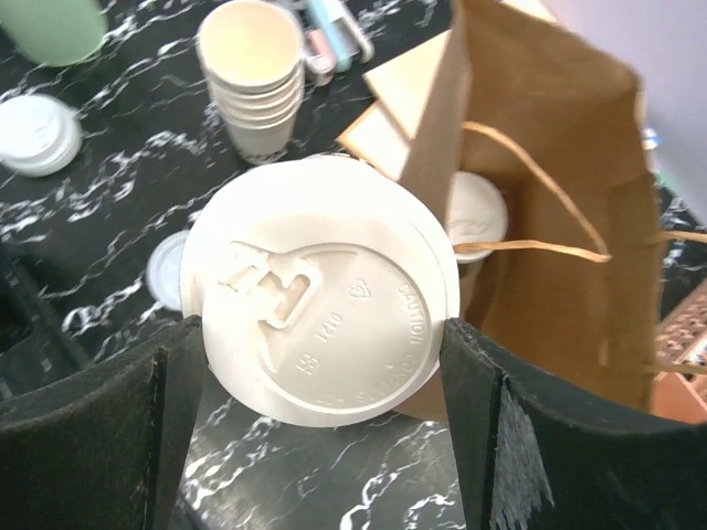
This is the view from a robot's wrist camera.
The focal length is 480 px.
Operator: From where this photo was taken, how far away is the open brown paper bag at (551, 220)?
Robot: 38.6 centimeters
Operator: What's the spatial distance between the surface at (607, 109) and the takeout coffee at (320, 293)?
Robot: 25.2 centimeters
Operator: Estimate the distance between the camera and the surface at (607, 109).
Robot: 30.0 centimeters
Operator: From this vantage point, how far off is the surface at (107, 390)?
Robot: 8.5 centimeters
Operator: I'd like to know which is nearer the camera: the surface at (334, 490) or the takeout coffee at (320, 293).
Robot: the takeout coffee at (320, 293)
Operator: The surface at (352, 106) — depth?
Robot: 61.1 centimeters
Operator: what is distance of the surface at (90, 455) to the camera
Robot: 7.0 centimeters
